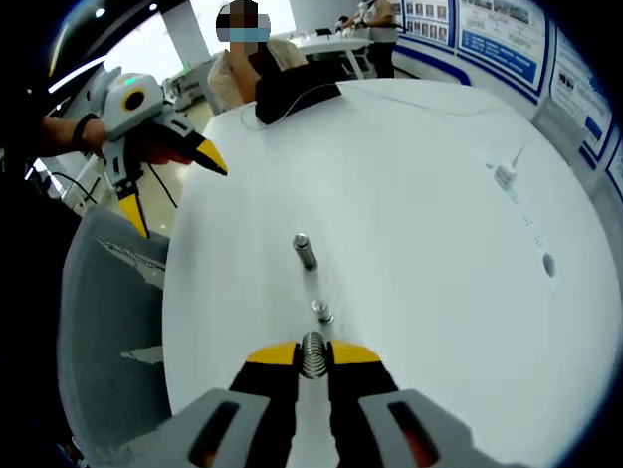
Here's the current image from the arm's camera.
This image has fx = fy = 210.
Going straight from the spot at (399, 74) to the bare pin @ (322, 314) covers 367.6 cm.
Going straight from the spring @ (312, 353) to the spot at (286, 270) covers 14.2 cm.
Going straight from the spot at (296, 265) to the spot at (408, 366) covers 16.7 cm.
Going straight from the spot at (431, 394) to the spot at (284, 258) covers 22.8 cm.
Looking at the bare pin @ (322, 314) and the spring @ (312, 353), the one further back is the bare pin.
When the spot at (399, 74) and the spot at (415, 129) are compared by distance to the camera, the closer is the spot at (415, 129).
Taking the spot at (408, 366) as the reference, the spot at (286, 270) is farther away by 7.7 cm.
